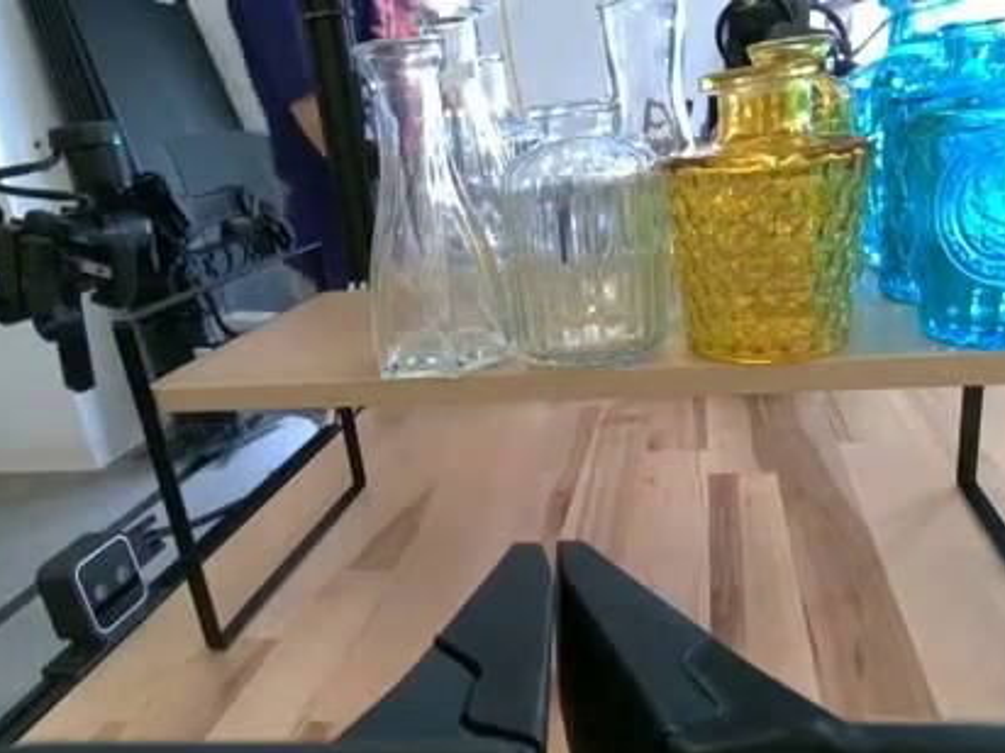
**In the real world, how long is the yellow vase located at x=769, y=191?
A: 233 mm
B: 156 mm
C: 104 mm**
C

**What does the yellow vase located at x=769, y=191 measure across?
A: 65 mm
B: 130 mm
C: 32 mm
D: 262 mm**
A

**Can you tell how far the yellow vase located at x=769, y=191 is from the camera?
A: 148 mm
B: 265 mm
C: 46 mm
D: 83 mm**
B

